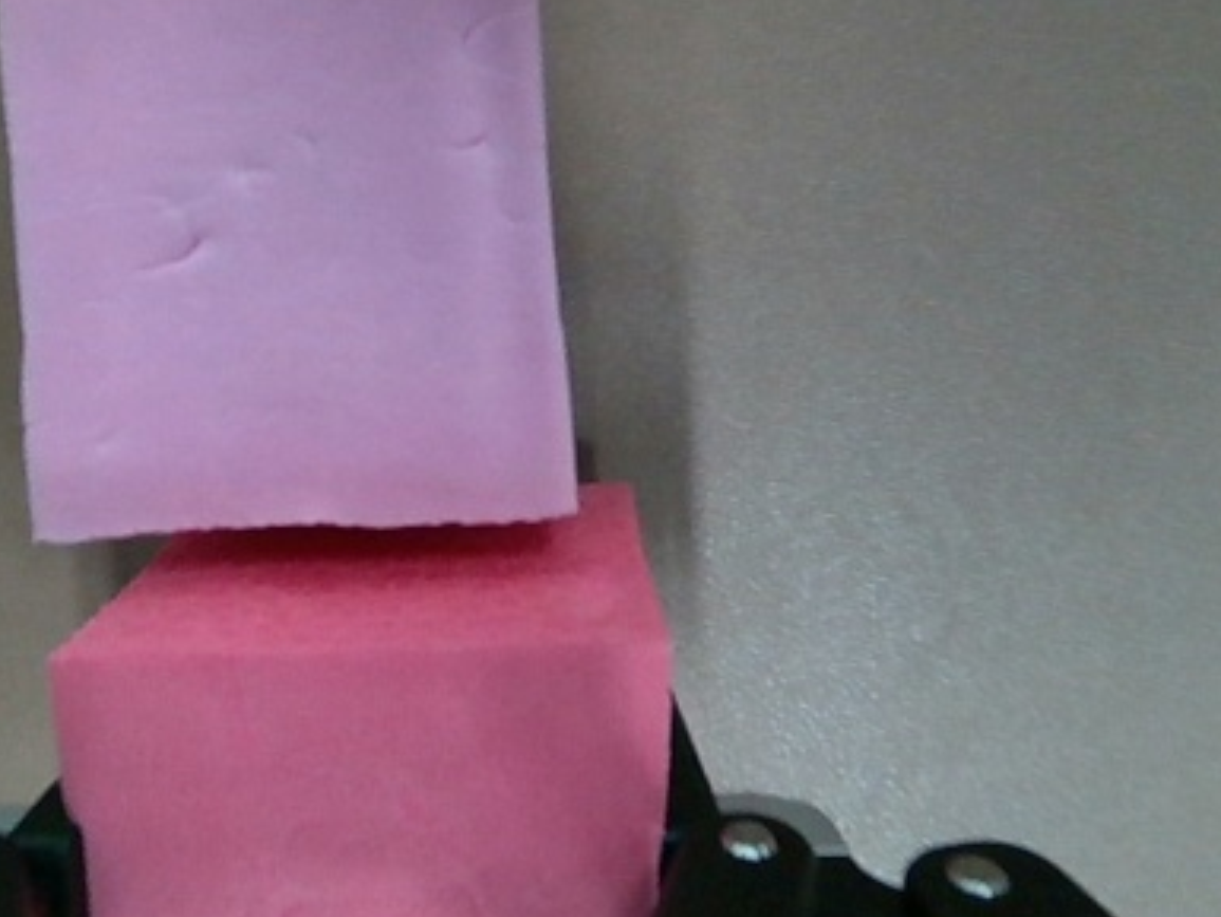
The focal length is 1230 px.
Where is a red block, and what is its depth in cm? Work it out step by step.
Location: (366, 756)
Opposite edges: (77, 820), (666, 749)
Span in the image = sqrt((666 - 77)^2 + (820 - 749)^2) = 593 px
Real span ≈ 5.8 cm
Distance = focal length * real span / span in the image = 1230 * 5.8 / 593 = 12.0 cm
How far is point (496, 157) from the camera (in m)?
0.126
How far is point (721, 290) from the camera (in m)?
0.187
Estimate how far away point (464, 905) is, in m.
0.115
